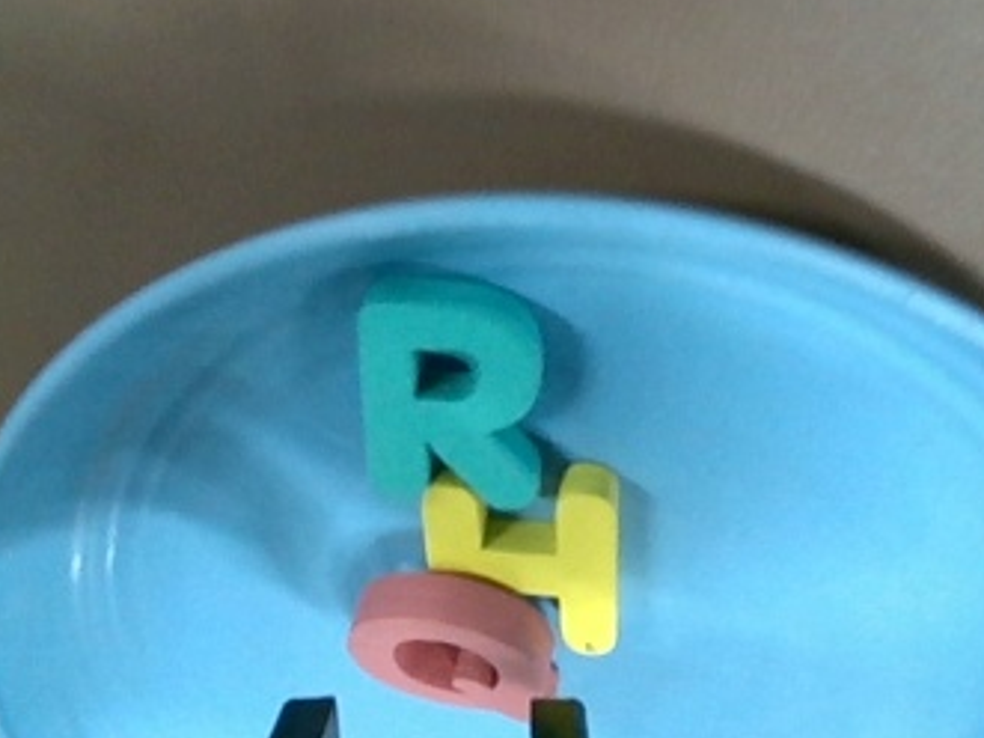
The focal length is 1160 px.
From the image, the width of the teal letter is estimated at 24 mm.
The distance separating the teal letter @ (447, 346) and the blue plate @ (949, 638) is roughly 92 mm.
